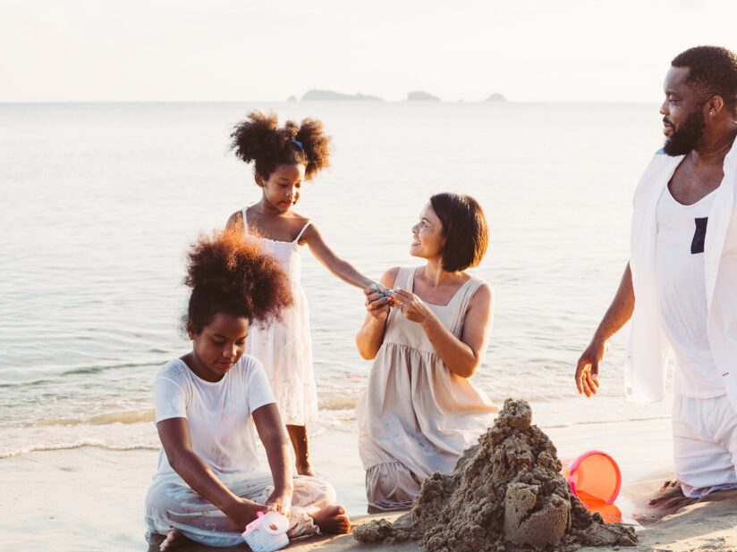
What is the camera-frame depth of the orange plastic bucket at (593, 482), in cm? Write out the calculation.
Edges: (605, 452), (605, 521)
Physical span across the view: about 32.5 cm
Span in pixels = 521 - 452 = 69 px
Focal length: about 970 px
Depth = focal length * physical span / span in pixels = 970 * 32.5 / 69 = 456.9 cm
